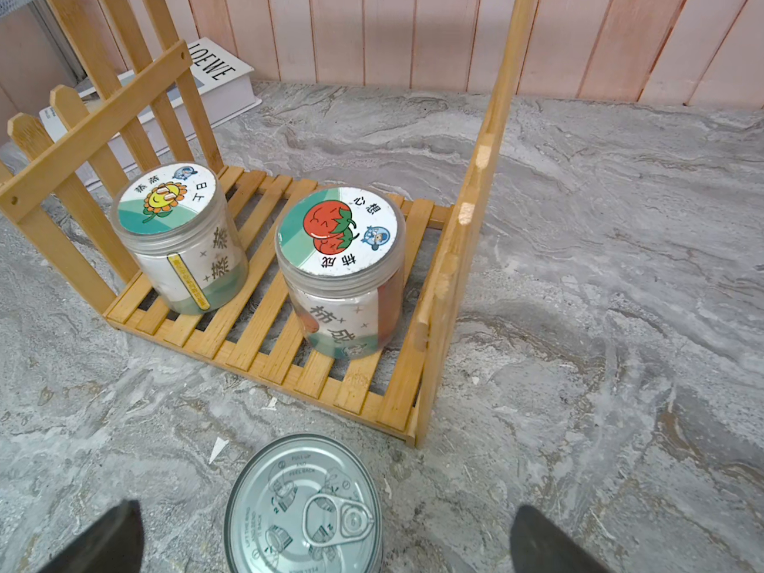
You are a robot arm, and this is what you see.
Q1. To grasp the tomato jar seen at <342, 233>, what opening width is needed?
A1. about 0.074 metres

Q2. depth of the white LOEWE book seen at <220, 72>
A2. about 0.556 metres

Q3. What's the depth of the tomato jar seen at <342, 233> in this frame?
A3. about 0.250 metres

